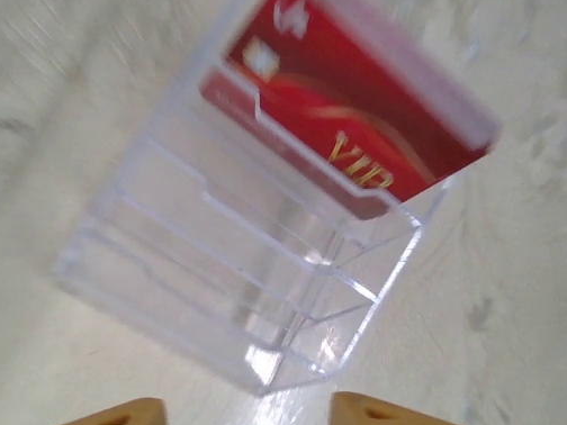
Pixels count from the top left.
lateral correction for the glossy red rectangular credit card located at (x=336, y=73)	right
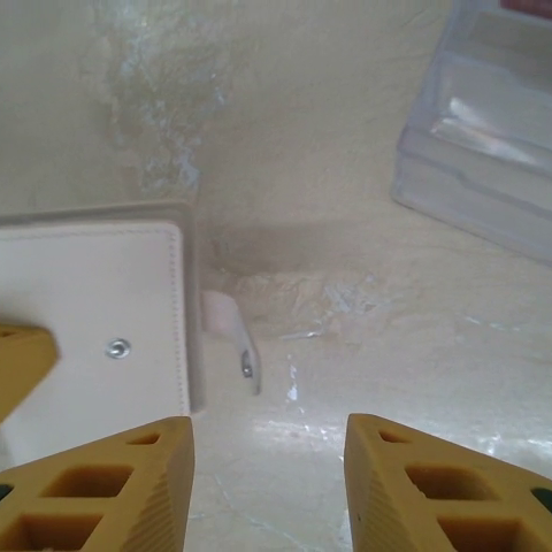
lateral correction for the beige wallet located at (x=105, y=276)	left
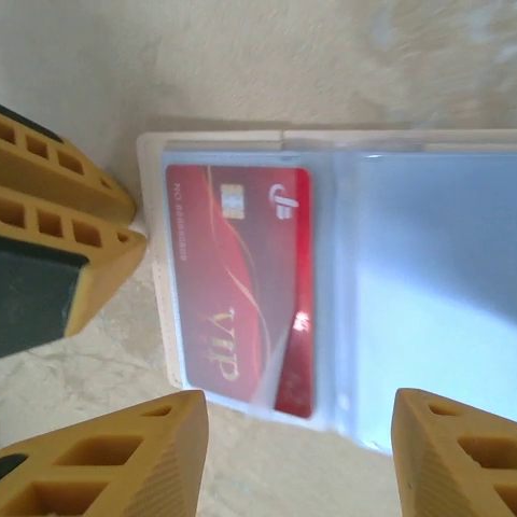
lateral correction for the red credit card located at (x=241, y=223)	left
